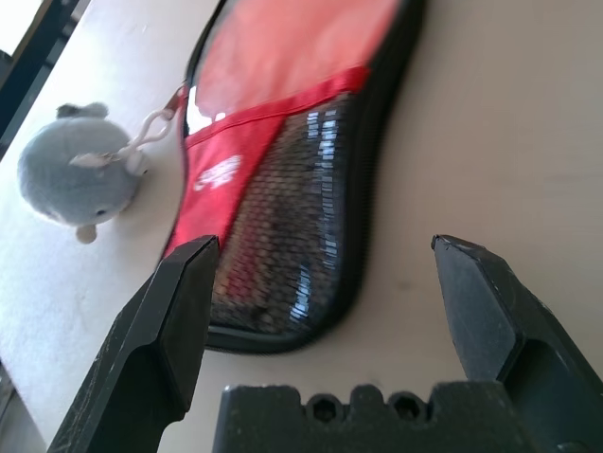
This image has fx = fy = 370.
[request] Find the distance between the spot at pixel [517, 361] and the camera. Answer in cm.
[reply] Somewhere near 7.7 cm.
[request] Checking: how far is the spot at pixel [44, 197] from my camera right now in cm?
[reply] Maybe 25.4 cm.
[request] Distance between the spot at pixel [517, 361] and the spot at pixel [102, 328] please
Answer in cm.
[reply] roughly 25.9 cm
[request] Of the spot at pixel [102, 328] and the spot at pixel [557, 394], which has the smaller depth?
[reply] The spot at pixel [557, 394] is nearer the lens.
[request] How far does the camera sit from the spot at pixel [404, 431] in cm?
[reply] Maybe 5.4 cm.
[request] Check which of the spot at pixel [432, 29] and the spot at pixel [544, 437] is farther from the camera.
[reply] The spot at pixel [432, 29], it's more distant.
